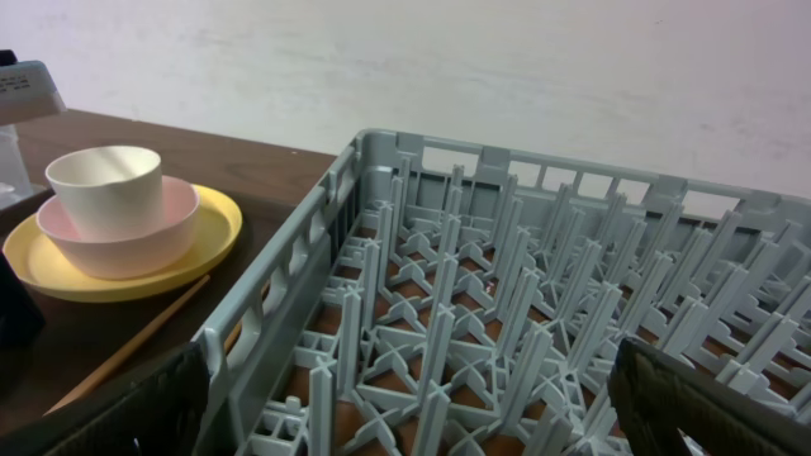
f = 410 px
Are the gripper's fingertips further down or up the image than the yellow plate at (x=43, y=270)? down
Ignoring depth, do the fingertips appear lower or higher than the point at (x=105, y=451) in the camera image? higher
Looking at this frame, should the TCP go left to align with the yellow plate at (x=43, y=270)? yes
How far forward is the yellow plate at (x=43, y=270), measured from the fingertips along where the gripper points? 21.5cm
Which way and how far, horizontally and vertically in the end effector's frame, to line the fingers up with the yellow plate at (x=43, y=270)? 29.5cm to the left and 10.1cm down
